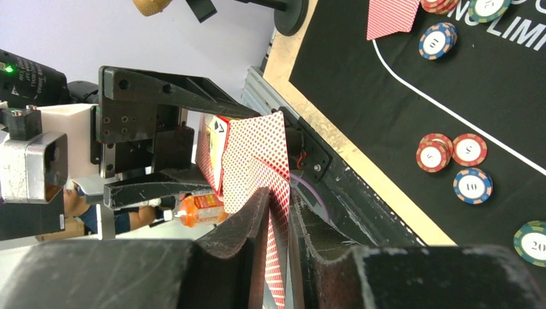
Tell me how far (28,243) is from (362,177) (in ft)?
9.897

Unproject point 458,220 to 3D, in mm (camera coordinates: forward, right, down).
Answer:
(355, 231, 80)

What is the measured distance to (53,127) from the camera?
199 mm

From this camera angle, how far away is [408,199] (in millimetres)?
410

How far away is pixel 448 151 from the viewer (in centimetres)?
35.1

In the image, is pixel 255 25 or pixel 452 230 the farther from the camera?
pixel 255 25

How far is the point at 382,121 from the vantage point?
1.439ft

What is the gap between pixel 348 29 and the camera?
0.484 metres

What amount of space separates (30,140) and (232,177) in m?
0.132

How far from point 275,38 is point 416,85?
1.285 feet

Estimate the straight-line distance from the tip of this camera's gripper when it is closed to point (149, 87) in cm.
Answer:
14.7

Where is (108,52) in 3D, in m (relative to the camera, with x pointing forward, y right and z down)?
(0.591, -0.363, -0.226)

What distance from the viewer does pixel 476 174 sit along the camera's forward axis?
0.323 metres

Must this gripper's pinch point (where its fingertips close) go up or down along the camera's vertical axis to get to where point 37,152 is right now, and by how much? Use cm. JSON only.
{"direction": "up", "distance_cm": 3.0}

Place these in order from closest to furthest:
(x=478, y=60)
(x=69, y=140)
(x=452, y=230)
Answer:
(x=69, y=140)
(x=478, y=60)
(x=452, y=230)

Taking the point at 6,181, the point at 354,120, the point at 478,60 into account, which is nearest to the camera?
the point at 6,181

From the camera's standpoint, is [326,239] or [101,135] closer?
[326,239]

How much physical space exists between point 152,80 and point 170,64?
50.7 centimetres

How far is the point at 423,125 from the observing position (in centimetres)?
38.4

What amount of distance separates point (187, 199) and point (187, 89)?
628 mm

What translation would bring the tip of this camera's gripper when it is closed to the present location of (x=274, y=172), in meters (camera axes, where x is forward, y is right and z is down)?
(0.004, 0.000, -0.018)

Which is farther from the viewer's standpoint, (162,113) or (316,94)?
(316,94)

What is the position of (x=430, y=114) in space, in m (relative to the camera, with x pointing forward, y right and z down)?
(0.376, 0.206, -0.060)

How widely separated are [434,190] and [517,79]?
0.517 ft

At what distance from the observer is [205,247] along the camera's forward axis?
7.2cm

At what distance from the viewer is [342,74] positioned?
50.1 cm

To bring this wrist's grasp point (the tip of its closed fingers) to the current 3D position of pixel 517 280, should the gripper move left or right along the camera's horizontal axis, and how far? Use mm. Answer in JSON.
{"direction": "right", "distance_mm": 29}
